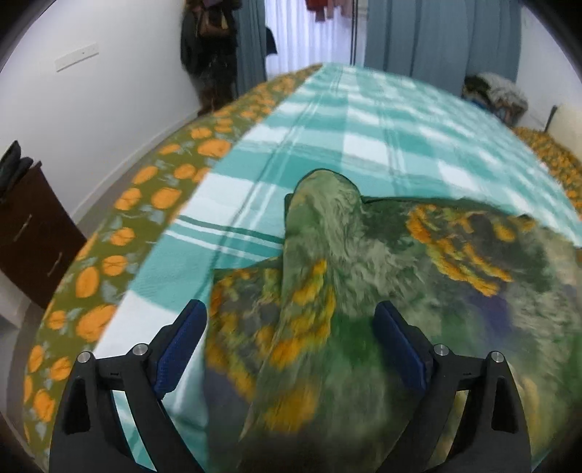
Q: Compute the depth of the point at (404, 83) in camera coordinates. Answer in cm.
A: ~91.4 cm
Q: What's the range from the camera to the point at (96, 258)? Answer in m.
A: ~0.194 m
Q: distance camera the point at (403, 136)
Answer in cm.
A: ~37.6 cm
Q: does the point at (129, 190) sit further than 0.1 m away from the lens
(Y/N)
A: Y
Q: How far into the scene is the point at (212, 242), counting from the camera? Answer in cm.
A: ~20.4 cm
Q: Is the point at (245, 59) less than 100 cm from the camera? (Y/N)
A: N
